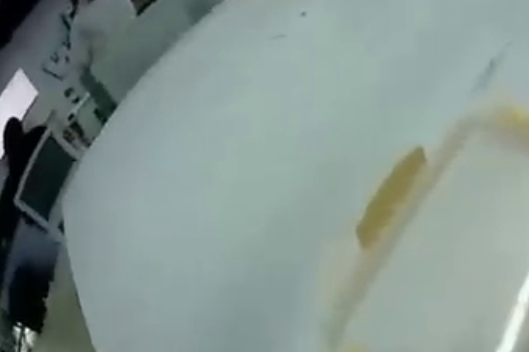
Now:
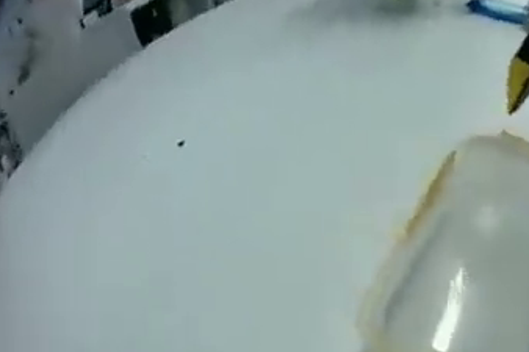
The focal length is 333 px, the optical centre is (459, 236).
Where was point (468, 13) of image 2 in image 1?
out of view
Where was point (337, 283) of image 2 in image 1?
[461, 42]
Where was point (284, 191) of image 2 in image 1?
[407, 12]
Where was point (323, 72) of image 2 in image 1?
out of view
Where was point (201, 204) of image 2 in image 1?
[334, 32]
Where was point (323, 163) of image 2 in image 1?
out of view
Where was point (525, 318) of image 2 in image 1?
out of view
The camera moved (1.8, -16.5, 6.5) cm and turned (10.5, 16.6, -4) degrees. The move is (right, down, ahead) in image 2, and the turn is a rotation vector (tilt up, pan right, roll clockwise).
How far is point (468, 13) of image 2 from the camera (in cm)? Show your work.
Match in image 1: out of view, so can't triangulate
Estimated depth ≈ 66.9 cm
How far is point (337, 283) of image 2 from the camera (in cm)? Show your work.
Match in image 1: (461, 42)
Lens distortion: too large to triangulate
Estimated depth ≈ 22.5 cm
